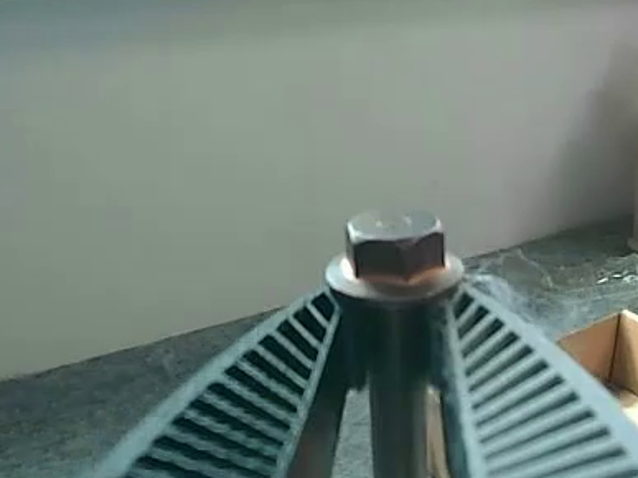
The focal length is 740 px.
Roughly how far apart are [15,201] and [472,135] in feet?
1.10

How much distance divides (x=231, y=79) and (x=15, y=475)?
260mm

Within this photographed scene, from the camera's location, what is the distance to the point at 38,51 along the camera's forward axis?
0.44 m

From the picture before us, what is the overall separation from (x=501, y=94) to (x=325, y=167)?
0.17m

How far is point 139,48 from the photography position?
462 mm

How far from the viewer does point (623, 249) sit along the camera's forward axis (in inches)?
25.24

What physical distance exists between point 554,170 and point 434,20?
19.3 centimetres

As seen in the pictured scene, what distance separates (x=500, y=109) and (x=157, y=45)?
28.1cm

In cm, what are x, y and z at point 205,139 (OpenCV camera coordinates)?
(-7.5, -6.6, 50.0)

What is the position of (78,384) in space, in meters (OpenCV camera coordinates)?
(-0.151, 0.091, 0.501)

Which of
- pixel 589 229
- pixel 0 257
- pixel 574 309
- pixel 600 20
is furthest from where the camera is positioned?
pixel 589 229

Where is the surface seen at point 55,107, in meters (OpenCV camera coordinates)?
(-0.155, -0.078, 0.455)

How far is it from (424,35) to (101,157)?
0.24 metres

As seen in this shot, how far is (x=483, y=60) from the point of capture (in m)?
0.57

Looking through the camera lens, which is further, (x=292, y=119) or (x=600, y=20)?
(x=600, y=20)

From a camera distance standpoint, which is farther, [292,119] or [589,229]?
[589,229]

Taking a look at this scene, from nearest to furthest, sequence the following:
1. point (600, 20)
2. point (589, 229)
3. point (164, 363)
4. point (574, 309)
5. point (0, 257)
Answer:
point (0, 257) → point (164, 363) → point (574, 309) → point (600, 20) → point (589, 229)

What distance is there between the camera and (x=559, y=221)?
0.67 metres

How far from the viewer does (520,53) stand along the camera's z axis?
1.922ft

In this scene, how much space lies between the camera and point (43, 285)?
49.1cm

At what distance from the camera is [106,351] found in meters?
0.53

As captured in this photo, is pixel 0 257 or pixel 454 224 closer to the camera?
pixel 0 257

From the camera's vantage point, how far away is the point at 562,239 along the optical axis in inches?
26.19
